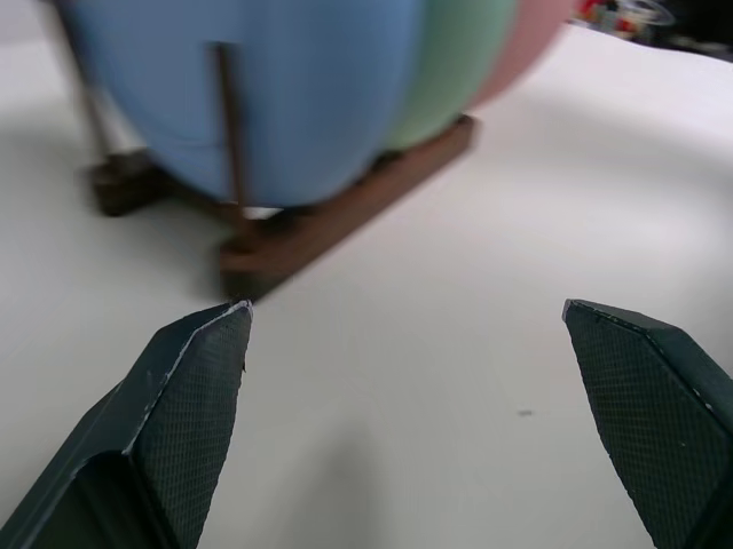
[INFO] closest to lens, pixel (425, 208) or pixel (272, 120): Pixel (272, 120).
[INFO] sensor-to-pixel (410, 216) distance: 241 millimetres.
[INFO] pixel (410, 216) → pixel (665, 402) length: 183 millimetres.
